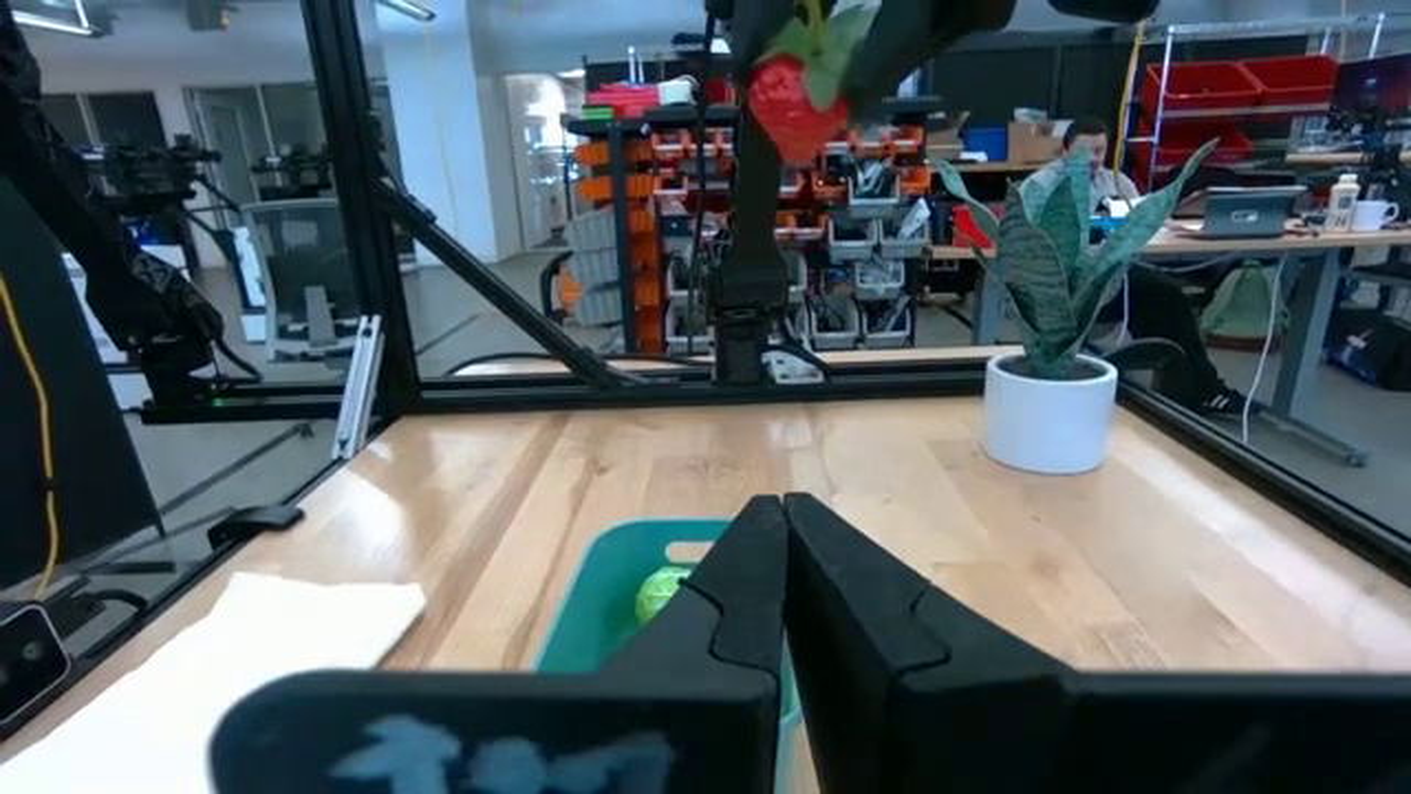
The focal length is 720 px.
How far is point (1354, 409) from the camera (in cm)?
272.4
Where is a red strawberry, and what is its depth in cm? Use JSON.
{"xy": [801, 129], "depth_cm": 20.6}
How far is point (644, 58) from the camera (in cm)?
345.9
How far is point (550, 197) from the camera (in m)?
4.83
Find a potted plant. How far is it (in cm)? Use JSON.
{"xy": [1050, 384], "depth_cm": 53.3}
